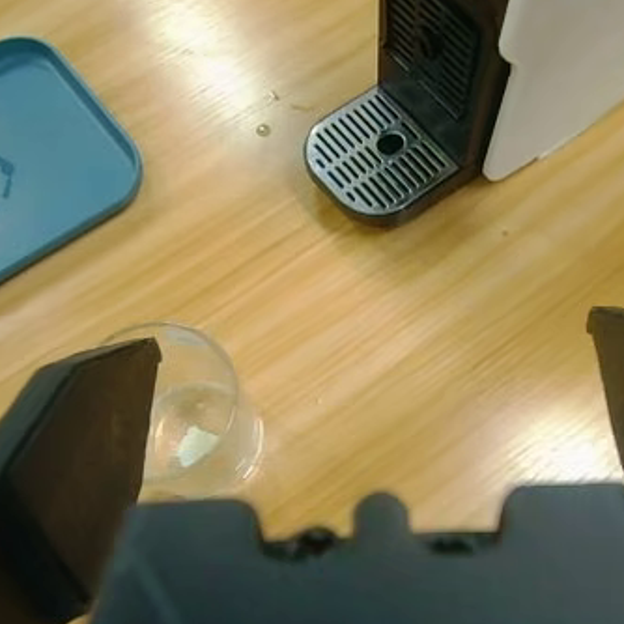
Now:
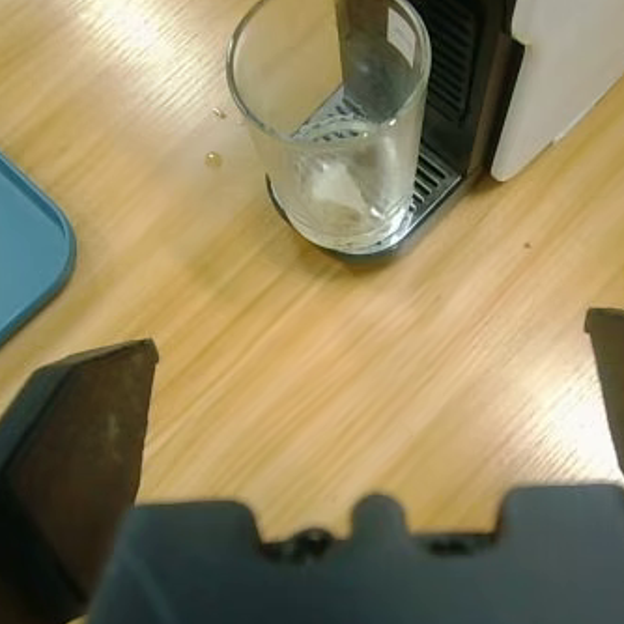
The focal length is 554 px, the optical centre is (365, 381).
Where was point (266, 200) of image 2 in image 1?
[301, 166]
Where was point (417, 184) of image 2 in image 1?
[422, 167]
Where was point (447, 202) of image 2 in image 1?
[444, 187]
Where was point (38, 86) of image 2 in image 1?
[132, 53]
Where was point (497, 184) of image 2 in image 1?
[488, 182]
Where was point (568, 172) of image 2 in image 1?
[547, 183]
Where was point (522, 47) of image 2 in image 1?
[509, 65]
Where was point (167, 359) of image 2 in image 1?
[199, 274]
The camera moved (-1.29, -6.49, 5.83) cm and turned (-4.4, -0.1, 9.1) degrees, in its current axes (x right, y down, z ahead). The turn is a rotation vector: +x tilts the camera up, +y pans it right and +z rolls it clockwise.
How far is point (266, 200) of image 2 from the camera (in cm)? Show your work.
Match in image 1: (301, 166)
Lens distortion: small
Without the rotation = (301, 166) rotated by (4.4, 0.1, -9.1) degrees = (262, 129)
Shift in y = 129 - 200 = -71 px
Pixels from centre = 129 - 381 = -252 px
Depth = (focal length * move down - pixels from centre * move ahead) / shift = (554 * (-6.49) - (-252) * 5.83) / (-71) = (-3595.46 - (-1469.16)) / (-71) = -2126.3 / (-71) = 29.9 cm
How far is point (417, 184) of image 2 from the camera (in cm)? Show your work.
Match in image 1: (422, 167)
Lens distortion: small
Without the rotation = (422, 167) rotated by (4.4, 0.1, -9.1) degrees = (386, 110)
Shift in y = 110 - 184 = -74 px
Pixels from centre = 110 - 381 = -271 px
Depth = (focal length * move down - pixels from centre * move ahead) / shift = (554 * (-6.49) - (-271) * 5.83) / (-74) = (-3595.46 - (-1579.93)) / (-74) = -2015.53 / (-74) = 27.2 cm
